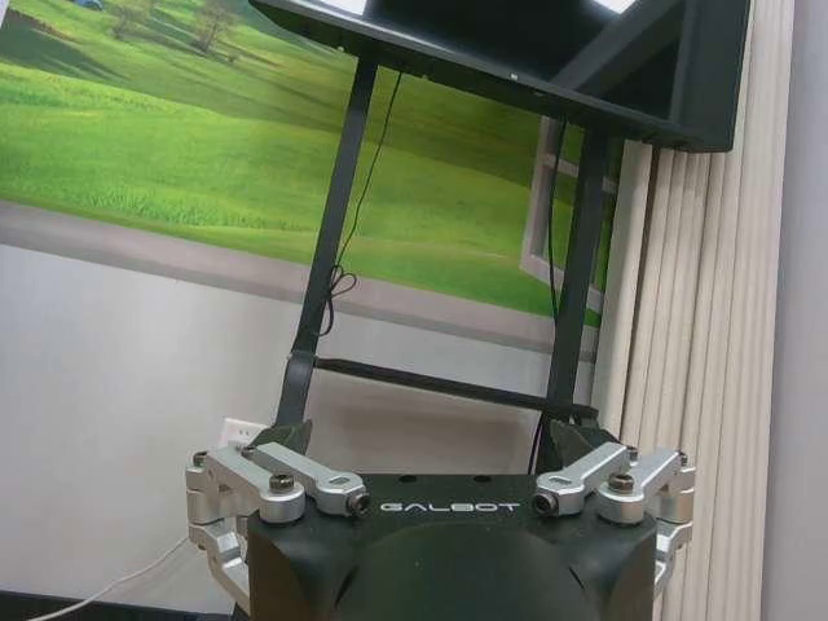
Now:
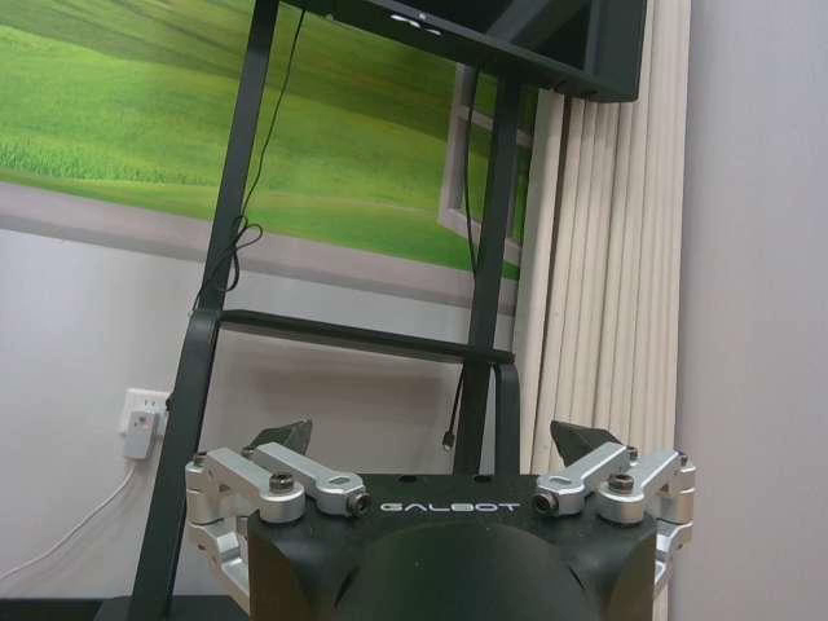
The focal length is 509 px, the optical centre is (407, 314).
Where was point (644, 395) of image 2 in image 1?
[734, 452]
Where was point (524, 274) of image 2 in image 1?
[606, 322]
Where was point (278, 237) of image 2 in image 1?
[370, 281]
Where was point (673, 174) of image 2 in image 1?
[768, 223]
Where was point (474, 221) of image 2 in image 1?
[556, 268]
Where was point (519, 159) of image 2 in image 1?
[604, 207]
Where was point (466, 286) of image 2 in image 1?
[547, 332]
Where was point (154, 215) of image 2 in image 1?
[257, 258]
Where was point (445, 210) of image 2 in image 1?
[527, 256]
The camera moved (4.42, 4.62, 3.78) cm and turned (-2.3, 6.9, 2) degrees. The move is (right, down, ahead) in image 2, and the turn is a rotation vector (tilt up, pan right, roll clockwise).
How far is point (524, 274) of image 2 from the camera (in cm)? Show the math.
Match in image 1: (606, 322)
Lens distortion: small
Without the rotation = (606, 322) rotated by (2.3, -6.9, -2) degrees = (538, 296)
Disparity in y = 296 - 274 = 22 px
Pixels from centre = 296 - 314 = -18 px
Depth = (focal length * move down - pixels from centre * move ahead) / disparity = (509 * 4.62 - (-18) * 3.78) / 22 = (2351.58 - (-68.04)) / 22 = 2419.62 / 22 = 110.0 cm
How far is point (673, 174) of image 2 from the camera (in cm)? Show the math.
Match in image 1: (768, 223)
Lens distortion: small
Without the rotation = (768, 223) rotated by (2.3, -6.9, -2) degrees = (682, 198)
Disparity in y = 198 - 174 = 24 px
Pixels from centre = 198 - 314 = -116 px
Depth = (focal length * move down - pixels from centre * move ahead) / disparity = (509 * 4.62 - (-116) * 3.78) / 24 = (2351.58 - (-438.48)) / 24 = 2790.06 / 24 = 116.3 cm
